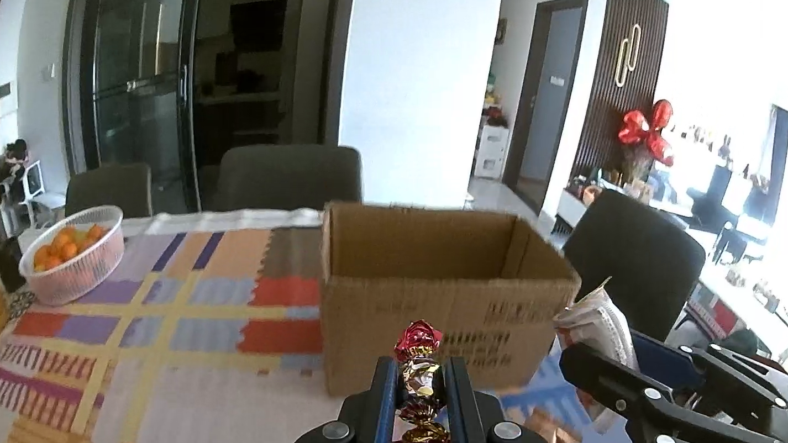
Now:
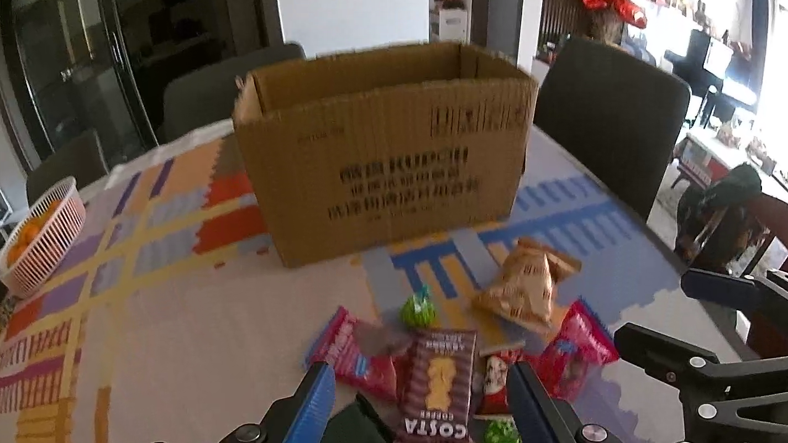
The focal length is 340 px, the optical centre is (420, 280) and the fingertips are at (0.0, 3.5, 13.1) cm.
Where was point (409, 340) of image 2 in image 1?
out of view
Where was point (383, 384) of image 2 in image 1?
out of view
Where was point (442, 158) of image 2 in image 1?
[488, 338]
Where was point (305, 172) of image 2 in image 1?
[374, 333]
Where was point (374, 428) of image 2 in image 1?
out of view
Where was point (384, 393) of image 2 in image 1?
out of view
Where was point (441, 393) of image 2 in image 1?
out of view
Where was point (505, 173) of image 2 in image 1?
[535, 353]
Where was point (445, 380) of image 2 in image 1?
out of view
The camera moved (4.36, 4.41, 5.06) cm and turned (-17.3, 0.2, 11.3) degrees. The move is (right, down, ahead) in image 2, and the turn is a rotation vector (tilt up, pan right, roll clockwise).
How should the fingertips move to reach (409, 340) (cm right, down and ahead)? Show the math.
In image 1: out of view, so can't triangulate
Depth ≈ 24.0 cm
Right of the camera = (x - centre x) × depth / focal length = (409 - 420) × 24.0 / 340 = -0.8 cm
Down from the camera = (y - centre y) × depth / focal length = (340 - 280) × 24.0 / 340 = 4.2 cm
Offset = (right, down, depth) - fingertips = (-0.8, 4.2, 24.0) - (0.0, 3.5, 13.1) = (-0.8, 0.7, 10.9) cm
Would closing now pinch that exact spot? no
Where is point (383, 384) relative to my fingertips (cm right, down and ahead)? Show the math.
In image 1: out of view, so can't triangulate
Depth ≈ 21.8 cm
Right of the camera ≈ -2.4 cm
Down from the camera ≈ 6.9 cm
Offset = (right, down, depth) - fingertips = (-2.4, 6.9, 21.8) - (0.0, 3.5, 13.1) = (-2.4, 3.4, 8.7) cm
Would closing now pinch that exact spot? no
